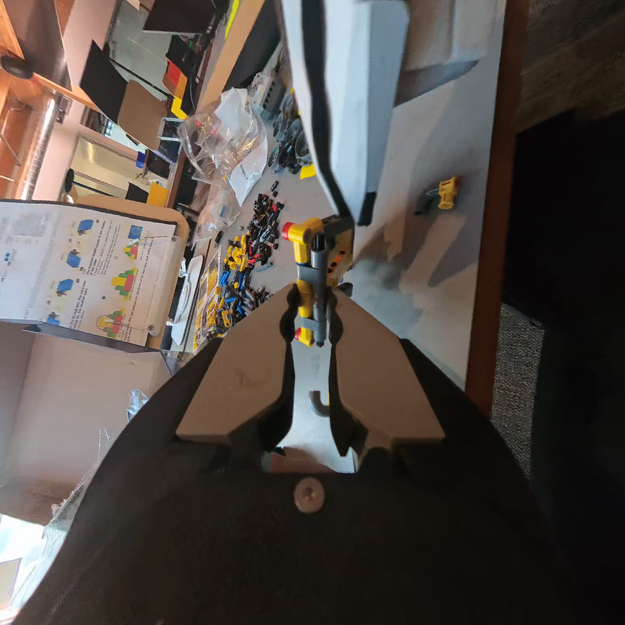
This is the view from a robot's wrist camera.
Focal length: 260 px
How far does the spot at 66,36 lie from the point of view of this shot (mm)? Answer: Around 4374 millimetres
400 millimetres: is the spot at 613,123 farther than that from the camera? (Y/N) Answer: N
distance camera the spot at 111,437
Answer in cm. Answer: Around 30.4 centimetres
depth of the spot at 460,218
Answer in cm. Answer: Around 14.0 centimetres
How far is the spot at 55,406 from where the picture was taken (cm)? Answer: Around 47.3 centimetres
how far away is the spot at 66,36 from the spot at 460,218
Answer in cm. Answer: Around 748.8 centimetres
